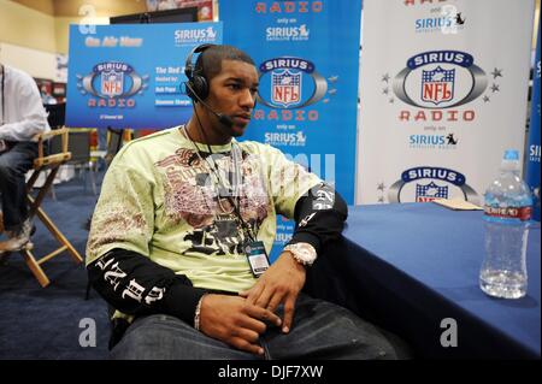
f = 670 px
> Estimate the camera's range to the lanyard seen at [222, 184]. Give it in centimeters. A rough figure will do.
I'd say 159 cm.
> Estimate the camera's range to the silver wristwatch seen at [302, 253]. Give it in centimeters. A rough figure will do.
I'd say 149 cm.
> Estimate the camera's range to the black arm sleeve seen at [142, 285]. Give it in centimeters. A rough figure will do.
I'd say 137 cm.
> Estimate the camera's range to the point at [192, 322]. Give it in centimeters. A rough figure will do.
I'd say 134 cm.
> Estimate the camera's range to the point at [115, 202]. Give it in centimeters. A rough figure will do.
I'd say 146 cm.
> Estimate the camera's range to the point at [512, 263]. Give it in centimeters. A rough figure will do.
I'd say 119 cm.
